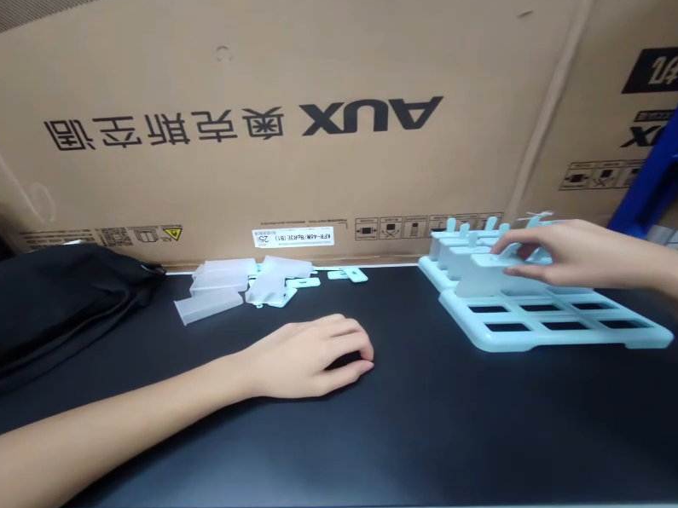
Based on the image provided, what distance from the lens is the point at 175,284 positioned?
0.441 meters

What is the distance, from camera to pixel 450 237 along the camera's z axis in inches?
17.37

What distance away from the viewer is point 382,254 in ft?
1.666

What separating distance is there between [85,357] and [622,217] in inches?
33.08

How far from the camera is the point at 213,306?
374mm

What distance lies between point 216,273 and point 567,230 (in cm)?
45.5

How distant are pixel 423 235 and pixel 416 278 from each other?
0.102 metres

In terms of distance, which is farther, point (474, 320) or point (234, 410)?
point (474, 320)

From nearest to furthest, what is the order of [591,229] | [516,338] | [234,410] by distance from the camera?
[234,410]
[591,229]
[516,338]

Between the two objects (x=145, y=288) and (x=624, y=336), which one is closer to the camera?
(x=624, y=336)

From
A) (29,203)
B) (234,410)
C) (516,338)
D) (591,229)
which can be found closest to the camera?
(234,410)

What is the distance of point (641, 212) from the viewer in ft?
1.626

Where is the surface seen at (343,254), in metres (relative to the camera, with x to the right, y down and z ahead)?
(0.006, 0.002, 0.505)

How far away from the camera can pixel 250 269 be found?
463mm

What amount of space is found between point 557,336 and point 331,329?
24.8cm

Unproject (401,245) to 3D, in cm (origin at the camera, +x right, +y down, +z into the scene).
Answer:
(11.1, -2.0, 50.4)

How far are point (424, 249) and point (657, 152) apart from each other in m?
0.374

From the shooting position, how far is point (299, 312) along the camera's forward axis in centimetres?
39.2

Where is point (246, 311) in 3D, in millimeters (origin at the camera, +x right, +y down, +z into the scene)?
(-135, 110, 386)

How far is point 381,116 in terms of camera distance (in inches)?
14.84

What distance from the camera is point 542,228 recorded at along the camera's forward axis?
27.1 cm

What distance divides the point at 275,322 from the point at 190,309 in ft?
0.396

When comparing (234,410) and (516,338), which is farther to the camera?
(516,338)
